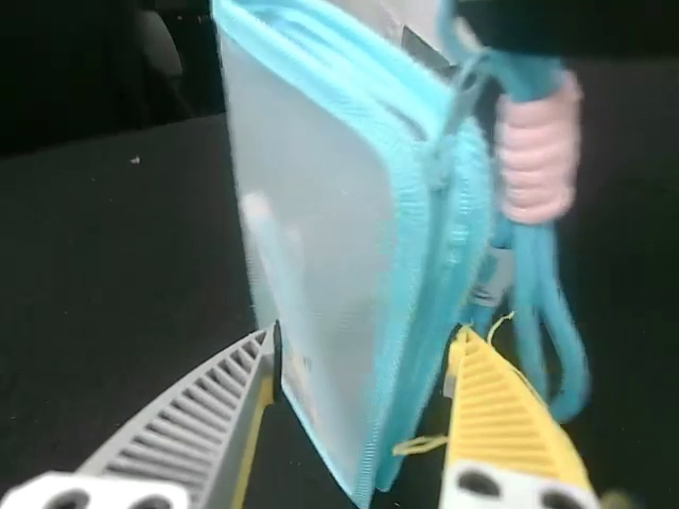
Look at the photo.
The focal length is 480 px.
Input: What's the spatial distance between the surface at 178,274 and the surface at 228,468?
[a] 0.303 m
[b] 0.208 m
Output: a
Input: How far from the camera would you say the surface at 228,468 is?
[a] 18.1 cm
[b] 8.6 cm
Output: b
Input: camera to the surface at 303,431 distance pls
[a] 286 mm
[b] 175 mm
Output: a
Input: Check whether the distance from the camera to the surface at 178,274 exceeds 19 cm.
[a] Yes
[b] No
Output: a
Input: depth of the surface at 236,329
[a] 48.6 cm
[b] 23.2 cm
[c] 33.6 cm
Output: c
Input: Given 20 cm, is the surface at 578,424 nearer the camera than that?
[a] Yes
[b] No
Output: b
